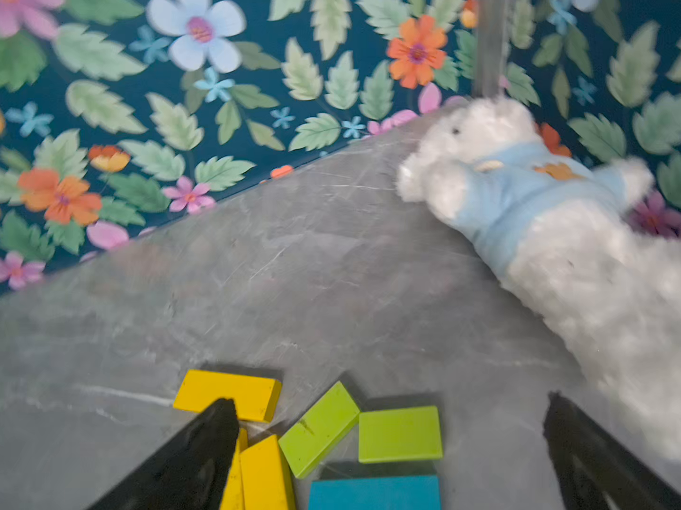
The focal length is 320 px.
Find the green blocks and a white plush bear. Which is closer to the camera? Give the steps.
Green blocks: at (398, 434), depth: about 23.4 cm
White plush bear: at (577, 252), depth: about 19.0 cm
Depths: 19.0 < 23.4
Closer to the camera: white plush bear
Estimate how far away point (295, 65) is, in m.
0.369
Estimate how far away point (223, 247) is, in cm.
41.1
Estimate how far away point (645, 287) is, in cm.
17.5
